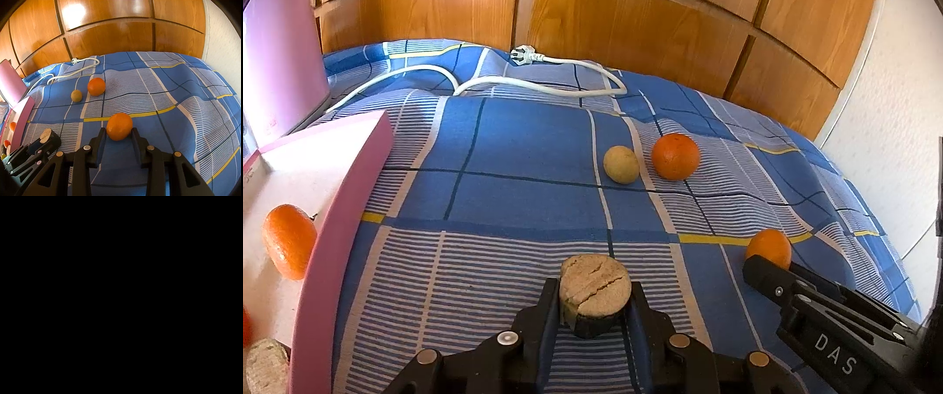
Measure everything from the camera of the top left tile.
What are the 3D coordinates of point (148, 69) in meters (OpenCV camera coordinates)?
(0.088, -0.105, 0.244)

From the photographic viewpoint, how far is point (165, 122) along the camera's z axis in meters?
0.132

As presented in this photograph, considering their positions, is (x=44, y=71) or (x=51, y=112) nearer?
(x=51, y=112)

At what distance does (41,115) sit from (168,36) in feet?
1.884

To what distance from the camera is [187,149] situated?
0.307 feet

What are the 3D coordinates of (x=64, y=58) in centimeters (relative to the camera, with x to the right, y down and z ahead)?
(-25.7, -22.5, 34.8)

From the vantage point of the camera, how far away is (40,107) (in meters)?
0.197

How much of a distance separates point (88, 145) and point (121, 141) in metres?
0.056

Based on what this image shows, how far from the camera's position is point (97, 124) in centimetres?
14.8

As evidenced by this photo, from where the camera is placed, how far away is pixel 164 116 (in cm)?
14.0

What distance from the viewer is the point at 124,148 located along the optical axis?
115mm

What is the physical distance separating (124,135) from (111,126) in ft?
0.066

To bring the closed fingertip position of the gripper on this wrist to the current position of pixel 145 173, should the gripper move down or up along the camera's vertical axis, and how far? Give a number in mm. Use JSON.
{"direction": "down", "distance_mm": 47}

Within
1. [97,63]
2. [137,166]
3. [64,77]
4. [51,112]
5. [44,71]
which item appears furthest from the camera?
[44,71]

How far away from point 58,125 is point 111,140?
0.115m

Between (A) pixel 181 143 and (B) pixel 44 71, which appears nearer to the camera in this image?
(A) pixel 181 143

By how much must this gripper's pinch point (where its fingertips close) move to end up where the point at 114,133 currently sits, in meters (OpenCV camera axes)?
(-0.006, -0.003, -0.022)

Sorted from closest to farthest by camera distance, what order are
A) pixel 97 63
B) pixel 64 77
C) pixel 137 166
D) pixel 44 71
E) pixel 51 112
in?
1. pixel 137 166
2. pixel 51 112
3. pixel 64 77
4. pixel 97 63
5. pixel 44 71

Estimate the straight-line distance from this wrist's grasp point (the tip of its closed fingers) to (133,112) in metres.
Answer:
0.042

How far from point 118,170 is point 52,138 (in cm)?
11.0

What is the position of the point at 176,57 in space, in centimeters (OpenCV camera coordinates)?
(24.1, -19.7, 28.7)

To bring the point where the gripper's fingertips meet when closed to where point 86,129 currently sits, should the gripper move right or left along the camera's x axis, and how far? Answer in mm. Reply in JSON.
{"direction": "left", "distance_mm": 54}

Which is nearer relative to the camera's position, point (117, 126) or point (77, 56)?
point (117, 126)

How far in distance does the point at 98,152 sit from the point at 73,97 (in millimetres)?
146

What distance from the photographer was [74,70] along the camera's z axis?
279 millimetres

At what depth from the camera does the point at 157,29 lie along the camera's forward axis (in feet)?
0.929

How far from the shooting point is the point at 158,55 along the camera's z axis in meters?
0.311
